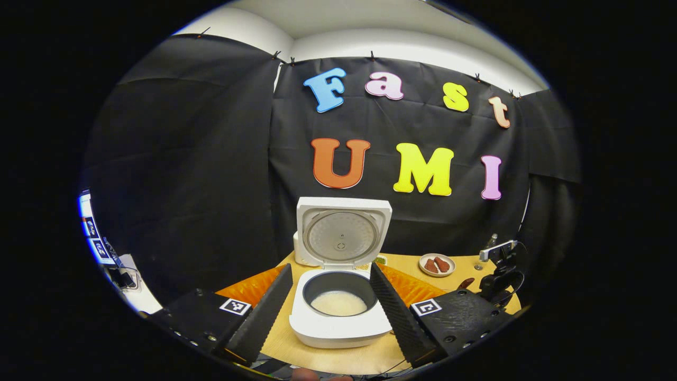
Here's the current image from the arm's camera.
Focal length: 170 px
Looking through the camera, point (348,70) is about 75cm away.
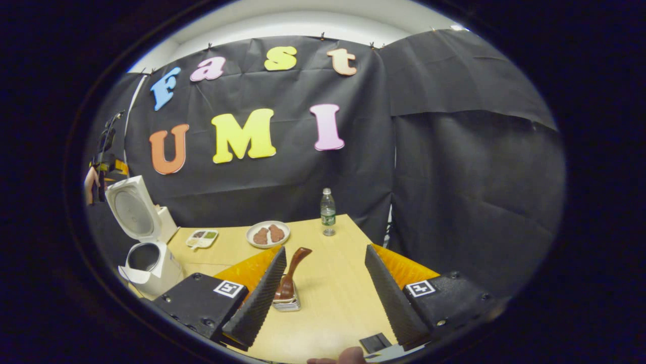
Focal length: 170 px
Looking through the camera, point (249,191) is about 82cm away.
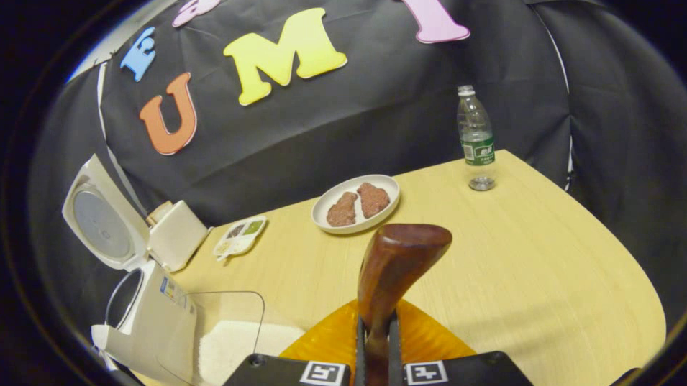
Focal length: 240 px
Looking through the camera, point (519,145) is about 59cm away.
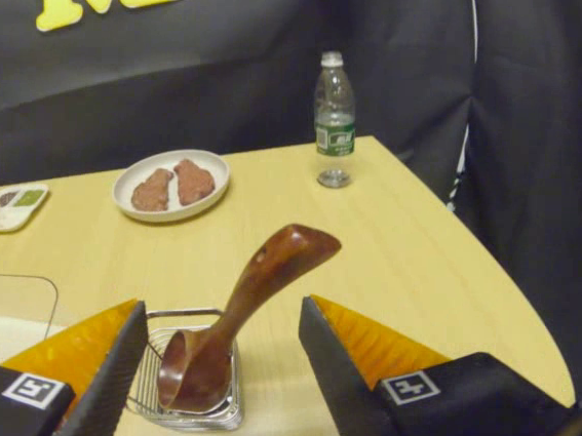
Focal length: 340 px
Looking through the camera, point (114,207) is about 49cm away.
